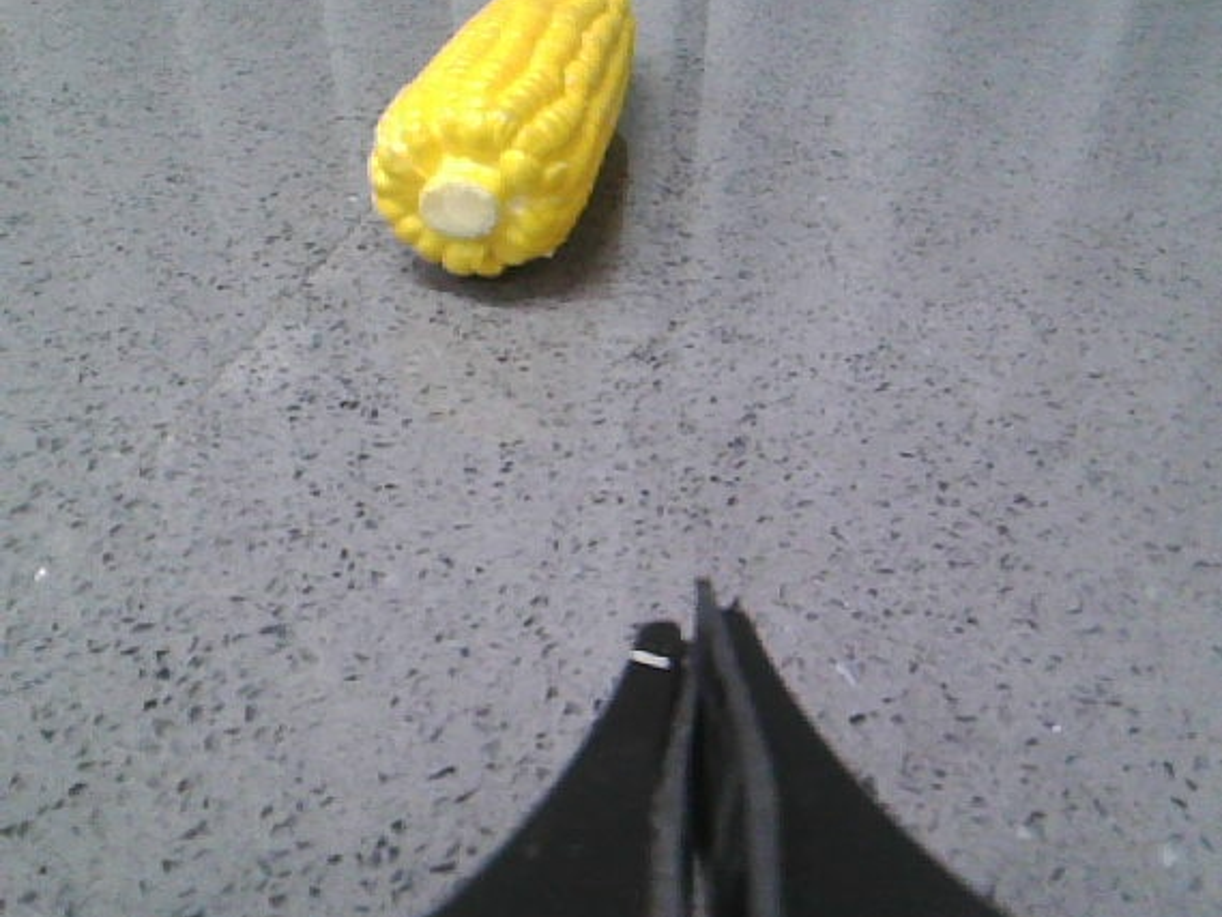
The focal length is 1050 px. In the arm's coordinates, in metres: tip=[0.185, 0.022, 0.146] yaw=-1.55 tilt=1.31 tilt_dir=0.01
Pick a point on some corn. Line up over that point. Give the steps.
Corn: at (488, 149)
Going straight down, the gripper lands at: (696, 898)
Offset right in the picture ≈ -0.045 m
Offset up in the picture ≈ 0.144 m
Picture right, in the arm's axes = (cos(yaw), sin(yaw)) = (cos(-1.55), sin(-1.55)) = (0.021, -1.000)
Picture up, in the arm's axes = (-sin(yaw), cos(yaw)) = (1.000, 0.021)
Move = offset right * picture right + offset up * picture up = -0.045 * (0.021, -1.000) + 0.144 * (1.000, 0.021) = (0.143, 0.048) m
New position = tip + move = (0.185, 0.022) + (0.143, 0.048) = (0.328, 0.070) m
Distance to move = sqrt(0.143^2 + 0.048^2) = 0.151 m
Lined up before moving (within 0.02 m)? 0.151 >= 0.02, so no
